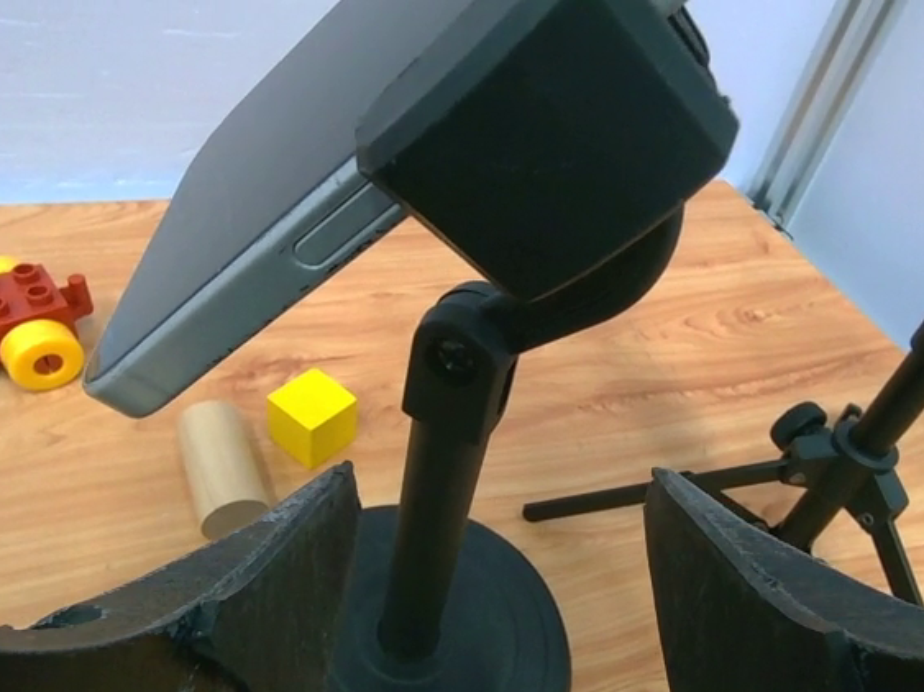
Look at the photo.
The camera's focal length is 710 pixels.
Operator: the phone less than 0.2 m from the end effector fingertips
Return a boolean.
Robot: true
